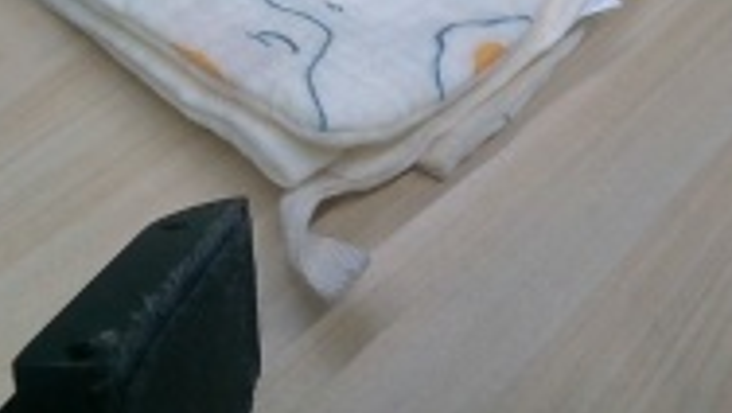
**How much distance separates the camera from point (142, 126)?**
roughly 181mm

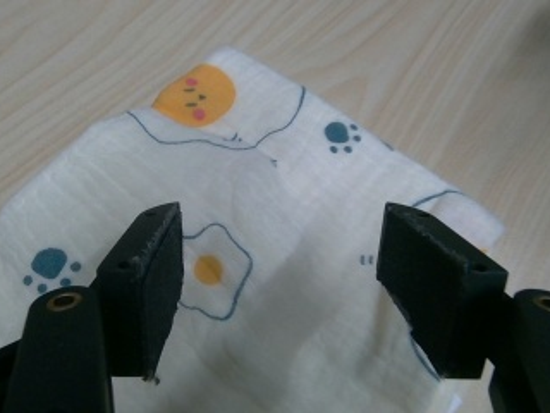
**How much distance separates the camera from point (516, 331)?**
roughly 65mm

